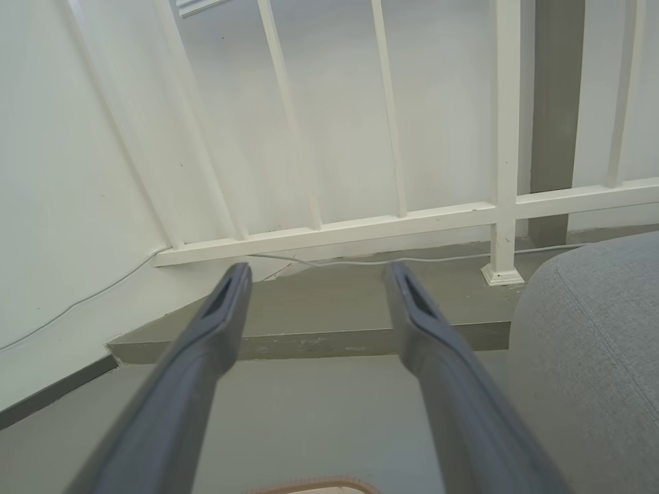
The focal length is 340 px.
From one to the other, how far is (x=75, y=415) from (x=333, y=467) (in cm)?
64.1

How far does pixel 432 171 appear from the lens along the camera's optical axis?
2.955 ft

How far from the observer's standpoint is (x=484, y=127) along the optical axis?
0.835 meters

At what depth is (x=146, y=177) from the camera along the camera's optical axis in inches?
30.39

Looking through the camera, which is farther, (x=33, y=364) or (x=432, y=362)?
(x=33, y=364)

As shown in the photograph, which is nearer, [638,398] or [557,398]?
[638,398]

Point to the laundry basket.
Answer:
[311, 487]

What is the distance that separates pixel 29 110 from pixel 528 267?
1107 mm

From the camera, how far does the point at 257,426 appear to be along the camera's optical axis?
0.628 metres

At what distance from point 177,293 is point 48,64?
1.974 feet

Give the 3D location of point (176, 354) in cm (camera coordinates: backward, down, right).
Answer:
(-7.2, 2.4, -3.4)

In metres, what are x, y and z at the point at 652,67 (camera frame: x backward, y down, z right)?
(-0.679, -0.359, 0.646)

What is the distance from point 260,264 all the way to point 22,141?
62.7 centimetres

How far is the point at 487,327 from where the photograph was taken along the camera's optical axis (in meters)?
0.650

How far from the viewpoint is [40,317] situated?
2.397 feet

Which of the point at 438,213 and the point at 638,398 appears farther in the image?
the point at 438,213

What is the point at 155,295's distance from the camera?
2.897 feet

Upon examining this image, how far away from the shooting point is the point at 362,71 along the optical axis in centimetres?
81.2
